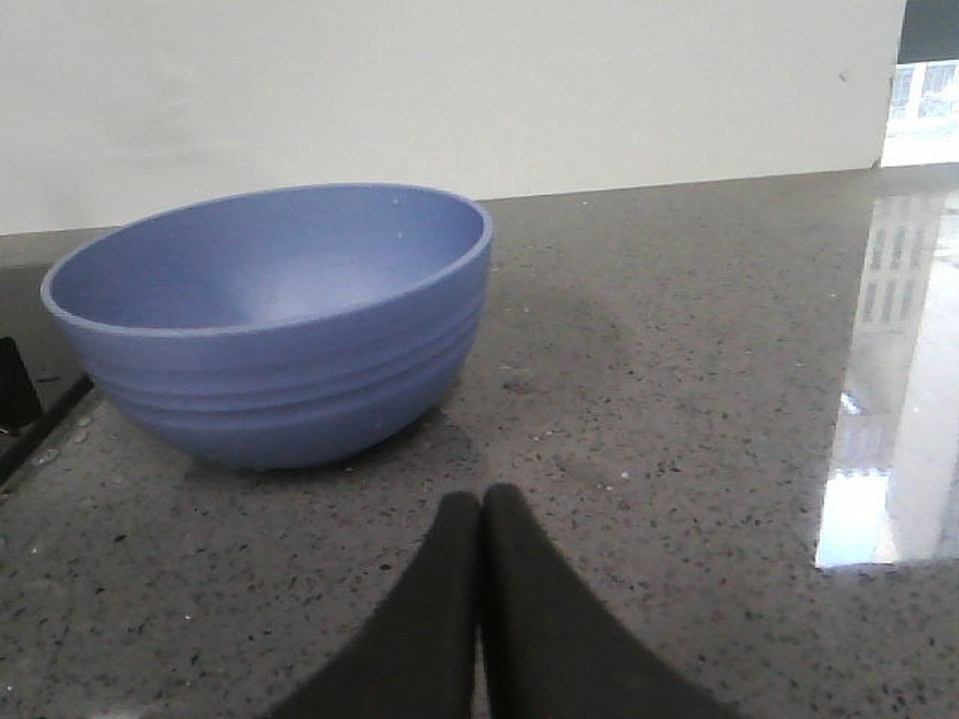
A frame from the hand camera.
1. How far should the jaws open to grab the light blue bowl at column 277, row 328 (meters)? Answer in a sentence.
The light blue bowl at column 277, row 328 measures 0.120 meters across.
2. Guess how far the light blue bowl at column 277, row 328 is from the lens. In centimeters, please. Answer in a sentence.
The light blue bowl at column 277, row 328 has a depth from the camera of 18.9 centimeters.
